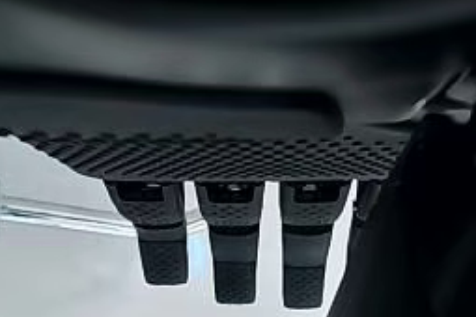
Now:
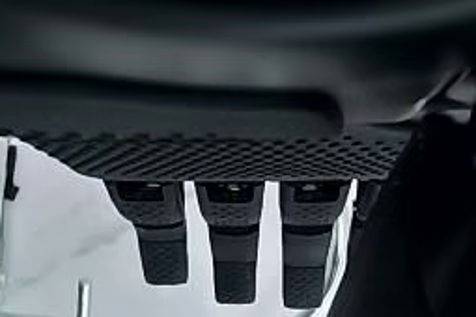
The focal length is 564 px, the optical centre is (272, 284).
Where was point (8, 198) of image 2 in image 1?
out of view
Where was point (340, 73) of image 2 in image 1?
on the gripper
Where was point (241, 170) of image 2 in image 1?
on the gripper
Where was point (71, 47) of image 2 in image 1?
on the gripper
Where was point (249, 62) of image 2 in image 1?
on the gripper
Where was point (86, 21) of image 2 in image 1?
on the gripper
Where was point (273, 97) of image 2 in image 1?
on the gripper
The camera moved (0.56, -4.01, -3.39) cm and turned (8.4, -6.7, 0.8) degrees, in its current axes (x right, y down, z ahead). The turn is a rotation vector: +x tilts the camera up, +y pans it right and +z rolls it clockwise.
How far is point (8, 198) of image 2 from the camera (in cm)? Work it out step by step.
Same point in image 1: out of view, so can't triangulate
Depth ~ 54.5 cm
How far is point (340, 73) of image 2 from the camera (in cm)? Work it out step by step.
Same point in image 1: it moves with the camera, so can't triangulate
Depth ~ 5.8 cm
